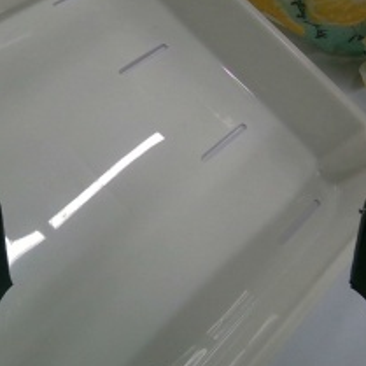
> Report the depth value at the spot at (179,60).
I'd say 0.213 m.
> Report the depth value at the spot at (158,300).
I'd say 0.166 m.
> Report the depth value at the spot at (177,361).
I'd say 0.159 m.
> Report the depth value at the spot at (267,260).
I'd say 0.187 m.
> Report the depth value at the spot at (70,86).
I'd say 0.188 m.
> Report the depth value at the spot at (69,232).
I'd say 0.164 m.
